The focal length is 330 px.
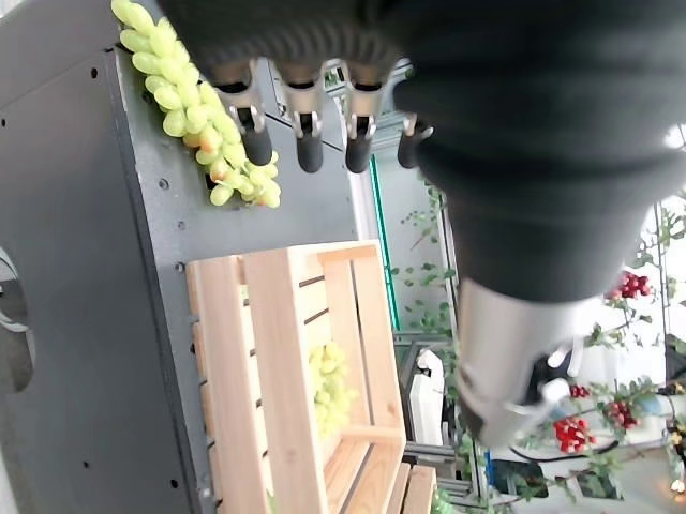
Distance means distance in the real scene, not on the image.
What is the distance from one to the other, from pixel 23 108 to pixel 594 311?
0.497 metres

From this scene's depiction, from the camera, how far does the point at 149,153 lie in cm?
31.2

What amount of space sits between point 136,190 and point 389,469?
495 mm

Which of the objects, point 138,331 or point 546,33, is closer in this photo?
point 546,33

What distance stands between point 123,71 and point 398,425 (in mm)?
581

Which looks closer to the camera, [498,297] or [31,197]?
[498,297]

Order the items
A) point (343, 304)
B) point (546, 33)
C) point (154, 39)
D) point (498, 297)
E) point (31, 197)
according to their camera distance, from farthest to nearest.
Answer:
point (343, 304) > point (31, 197) > point (154, 39) > point (498, 297) > point (546, 33)

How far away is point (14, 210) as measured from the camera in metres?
0.351

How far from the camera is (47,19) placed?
31.9cm

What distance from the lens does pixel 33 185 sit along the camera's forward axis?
33.9 centimetres

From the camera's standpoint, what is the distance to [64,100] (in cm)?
31.7

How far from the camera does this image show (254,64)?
10.1 centimetres

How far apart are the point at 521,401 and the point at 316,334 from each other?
1.587 feet

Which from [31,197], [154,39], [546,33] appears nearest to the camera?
[546,33]

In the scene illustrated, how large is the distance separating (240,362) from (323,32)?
298 mm

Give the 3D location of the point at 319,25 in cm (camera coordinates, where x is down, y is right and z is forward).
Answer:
(-4.8, -0.6, 6.4)

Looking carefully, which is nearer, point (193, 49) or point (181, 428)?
point (193, 49)

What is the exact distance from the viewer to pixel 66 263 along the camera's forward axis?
1.097ft

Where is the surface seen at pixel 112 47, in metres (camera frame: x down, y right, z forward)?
(-0.204, -0.212, 0.298)

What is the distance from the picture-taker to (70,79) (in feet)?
1.027

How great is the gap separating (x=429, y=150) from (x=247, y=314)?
0.910 ft

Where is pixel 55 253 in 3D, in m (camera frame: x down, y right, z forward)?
(-0.023, -0.297, 0.338)

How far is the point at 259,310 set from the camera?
300mm
